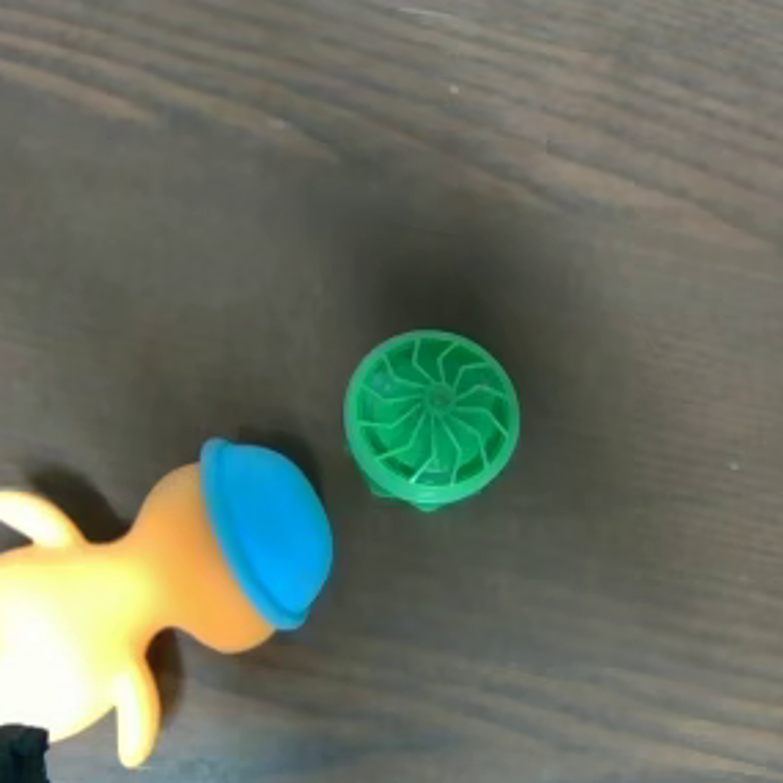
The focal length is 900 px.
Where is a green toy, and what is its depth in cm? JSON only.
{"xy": [432, 405], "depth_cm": 26.0}
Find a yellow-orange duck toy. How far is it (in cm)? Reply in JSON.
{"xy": [34, 636], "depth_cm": 21.0}
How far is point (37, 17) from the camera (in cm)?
30.0
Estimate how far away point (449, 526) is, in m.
0.280
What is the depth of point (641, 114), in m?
0.330
